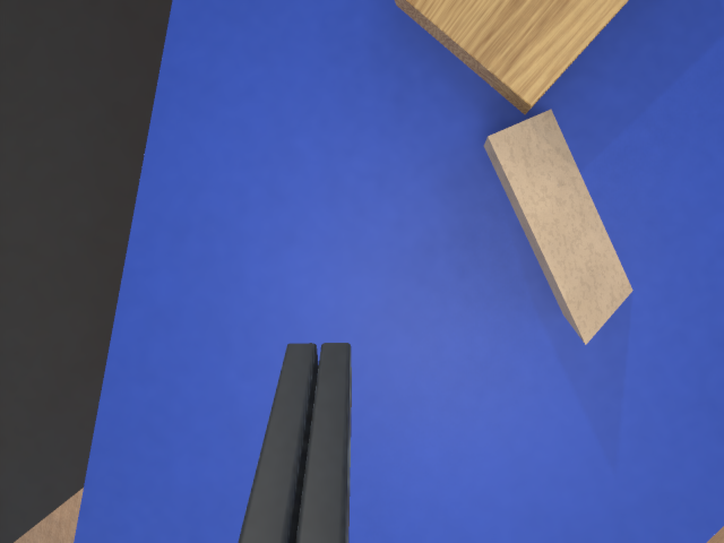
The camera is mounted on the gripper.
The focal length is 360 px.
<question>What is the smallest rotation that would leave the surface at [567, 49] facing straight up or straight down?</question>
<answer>approximately 0°</answer>
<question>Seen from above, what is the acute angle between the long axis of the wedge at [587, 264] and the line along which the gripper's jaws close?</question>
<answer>approximately 62°</answer>
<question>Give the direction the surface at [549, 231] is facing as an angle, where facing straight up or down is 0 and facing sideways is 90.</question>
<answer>approximately 49°</answer>
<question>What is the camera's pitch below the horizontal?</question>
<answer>approximately 69°</answer>
